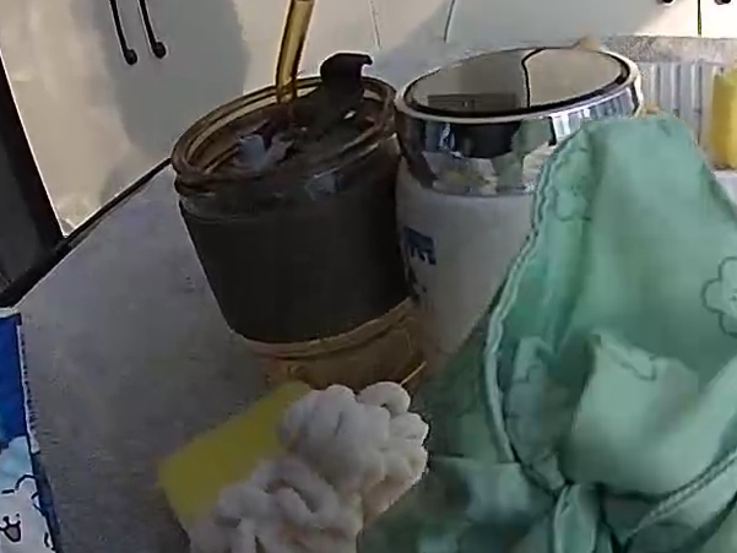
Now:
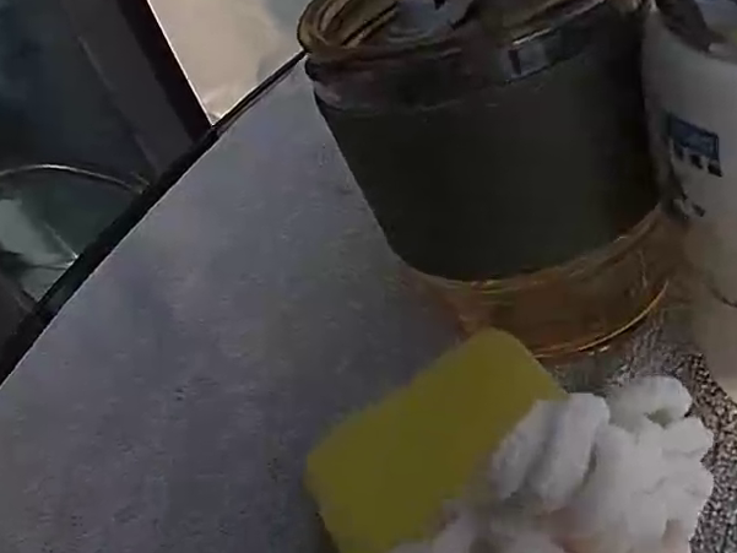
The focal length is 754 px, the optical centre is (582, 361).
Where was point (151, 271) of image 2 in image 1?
[27, 345]
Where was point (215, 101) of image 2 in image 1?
[68, 206]
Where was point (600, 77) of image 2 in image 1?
[369, 202]
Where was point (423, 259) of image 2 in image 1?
[245, 328]
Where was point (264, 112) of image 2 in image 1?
[123, 219]
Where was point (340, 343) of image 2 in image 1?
[183, 401]
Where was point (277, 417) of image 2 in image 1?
[134, 453]
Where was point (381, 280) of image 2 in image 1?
[216, 356]
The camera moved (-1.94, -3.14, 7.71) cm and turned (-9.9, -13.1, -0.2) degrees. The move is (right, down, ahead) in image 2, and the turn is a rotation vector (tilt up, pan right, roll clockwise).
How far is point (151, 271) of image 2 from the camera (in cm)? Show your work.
Match in image 1: (27, 345)
Lens distortion: too large to triangulate
Estimated depth ≈ 33.1 cm
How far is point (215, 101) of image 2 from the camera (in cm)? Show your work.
Match in image 1: (68, 206)
Lens distortion: too large to triangulate
Estimated depth ≈ 114.8 cm
